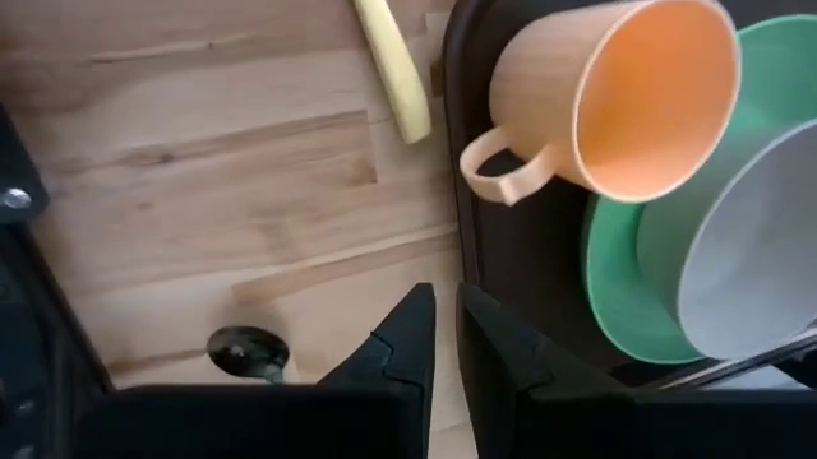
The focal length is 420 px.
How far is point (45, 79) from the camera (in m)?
0.187
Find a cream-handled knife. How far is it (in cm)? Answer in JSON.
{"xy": [387, 43], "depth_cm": 21.2}
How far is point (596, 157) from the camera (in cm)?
21.8
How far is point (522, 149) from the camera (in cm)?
21.2
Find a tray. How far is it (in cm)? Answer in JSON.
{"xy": [520, 240], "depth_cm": 29.1}
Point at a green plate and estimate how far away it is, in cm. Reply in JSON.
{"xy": [779, 94], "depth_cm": 29.7}
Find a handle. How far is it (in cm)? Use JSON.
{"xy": [503, 189], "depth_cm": 18.4}
